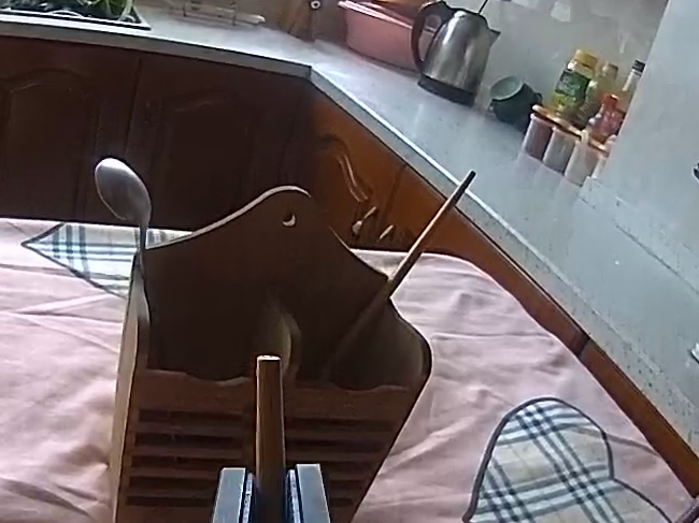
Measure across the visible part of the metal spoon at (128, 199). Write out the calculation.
True size ≈ 3.8 cm
Opposite edges: (98, 162), (148, 223)
Apparent size = √((148 − 98)² + (223 − 162)²) = 79 px
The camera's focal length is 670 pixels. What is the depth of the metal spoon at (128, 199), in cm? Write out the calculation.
Distance from the camera = focal length × true size / apparent size = 670 × 3.8 / 79 = 32.2 cm
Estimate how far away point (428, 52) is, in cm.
149.0
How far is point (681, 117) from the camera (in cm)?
84.6
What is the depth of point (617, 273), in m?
0.763
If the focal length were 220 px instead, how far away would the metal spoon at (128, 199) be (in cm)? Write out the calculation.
Distance from the camera = focal length × true size / apparent size = 220 × 3.8 / 79 = 10.6 cm
